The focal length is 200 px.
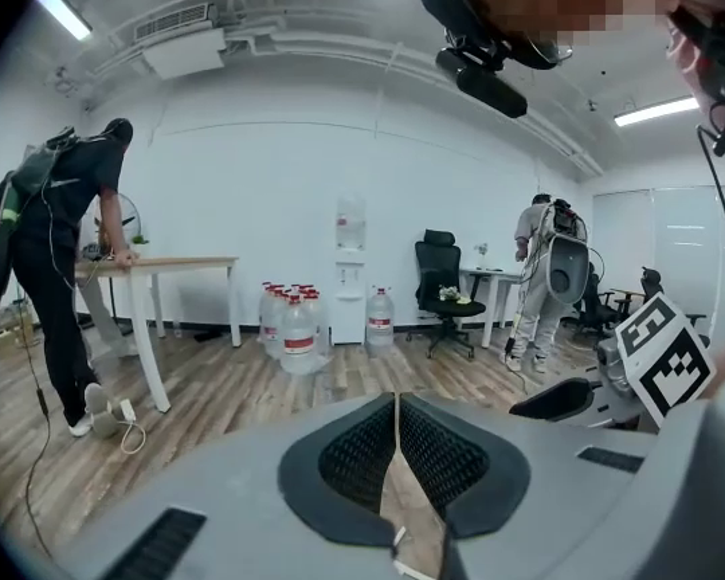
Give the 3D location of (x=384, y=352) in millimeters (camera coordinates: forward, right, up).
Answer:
(1640, 178, -522)

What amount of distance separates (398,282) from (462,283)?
72.8cm

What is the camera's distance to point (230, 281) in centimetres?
151.7

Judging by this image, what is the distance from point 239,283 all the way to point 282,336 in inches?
36.69

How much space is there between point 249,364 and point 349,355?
2.461ft

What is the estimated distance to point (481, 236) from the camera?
2070 millimetres

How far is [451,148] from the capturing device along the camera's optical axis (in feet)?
6.272

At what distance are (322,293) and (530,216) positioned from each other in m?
1.719

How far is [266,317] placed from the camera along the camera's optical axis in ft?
4.856

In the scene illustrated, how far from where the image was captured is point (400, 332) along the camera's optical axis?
6.927ft

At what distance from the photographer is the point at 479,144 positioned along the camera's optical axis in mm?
1951

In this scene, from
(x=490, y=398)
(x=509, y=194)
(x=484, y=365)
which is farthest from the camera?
(x=509, y=194)

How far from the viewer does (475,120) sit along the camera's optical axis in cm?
190.8

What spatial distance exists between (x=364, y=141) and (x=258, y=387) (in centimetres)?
224.9

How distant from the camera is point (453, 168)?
1939mm

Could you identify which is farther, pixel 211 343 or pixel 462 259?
pixel 462 259

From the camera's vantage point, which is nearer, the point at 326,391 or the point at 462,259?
the point at 326,391

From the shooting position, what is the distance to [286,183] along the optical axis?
68.87 inches

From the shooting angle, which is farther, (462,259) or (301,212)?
(462,259)

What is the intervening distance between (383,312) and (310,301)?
65.2 cm

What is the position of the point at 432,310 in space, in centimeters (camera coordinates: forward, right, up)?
(154.4, 55.9, -16.7)

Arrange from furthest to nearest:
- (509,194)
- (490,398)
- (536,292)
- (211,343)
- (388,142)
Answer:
(509,194) → (388,142) → (211,343) → (536,292) → (490,398)

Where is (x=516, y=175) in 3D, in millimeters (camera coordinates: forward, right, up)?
(2064, 2022, 1596)
